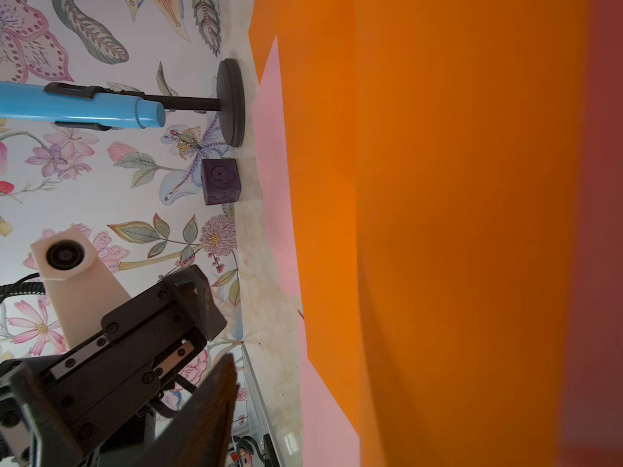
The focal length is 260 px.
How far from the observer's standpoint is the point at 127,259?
0.504m

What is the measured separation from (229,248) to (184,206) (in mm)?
130

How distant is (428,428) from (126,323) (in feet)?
0.722

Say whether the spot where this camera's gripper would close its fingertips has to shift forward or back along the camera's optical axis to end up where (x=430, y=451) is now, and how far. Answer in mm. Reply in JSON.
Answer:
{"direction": "back", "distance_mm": 36}

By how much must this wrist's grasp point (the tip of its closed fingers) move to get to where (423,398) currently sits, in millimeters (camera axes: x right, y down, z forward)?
(36, 1, -13)

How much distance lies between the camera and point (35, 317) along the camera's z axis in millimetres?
465

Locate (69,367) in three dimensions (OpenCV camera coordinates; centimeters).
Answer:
(-16.6, 8.6, 17.9)

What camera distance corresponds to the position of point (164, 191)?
1.626 feet

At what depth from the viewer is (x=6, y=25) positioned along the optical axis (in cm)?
33.9

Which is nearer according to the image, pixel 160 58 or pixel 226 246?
pixel 160 58

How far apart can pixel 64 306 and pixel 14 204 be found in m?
0.371

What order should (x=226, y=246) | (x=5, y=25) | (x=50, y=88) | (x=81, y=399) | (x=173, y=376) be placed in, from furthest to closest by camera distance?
(x=226, y=246) > (x=5, y=25) > (x=50, y=88) > (x=173, y=376) > (x=81, y=399)

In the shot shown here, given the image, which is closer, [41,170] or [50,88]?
[50,88]

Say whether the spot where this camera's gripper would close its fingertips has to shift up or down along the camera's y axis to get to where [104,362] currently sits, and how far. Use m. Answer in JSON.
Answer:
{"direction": "down", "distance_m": 0.039}

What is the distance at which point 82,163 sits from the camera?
1.396 feet

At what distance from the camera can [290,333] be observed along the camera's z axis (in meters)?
0.293

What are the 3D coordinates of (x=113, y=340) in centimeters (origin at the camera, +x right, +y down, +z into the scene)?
(-14.7, 7.4, 19.4)

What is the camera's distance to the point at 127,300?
0.225 meters

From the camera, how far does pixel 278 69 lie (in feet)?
0.681

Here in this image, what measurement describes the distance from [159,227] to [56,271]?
1.128ft

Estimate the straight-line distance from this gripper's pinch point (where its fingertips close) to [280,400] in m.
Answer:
0.339

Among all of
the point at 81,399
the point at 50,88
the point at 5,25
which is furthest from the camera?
the point at 5,25

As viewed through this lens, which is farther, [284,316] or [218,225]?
[218,225]

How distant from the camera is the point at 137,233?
19.58 inches

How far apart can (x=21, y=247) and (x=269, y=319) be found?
17.14 inches

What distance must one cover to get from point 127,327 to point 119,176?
0.363 m

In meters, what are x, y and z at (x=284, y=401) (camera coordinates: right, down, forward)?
(-0.038, 0.214, 0.366)
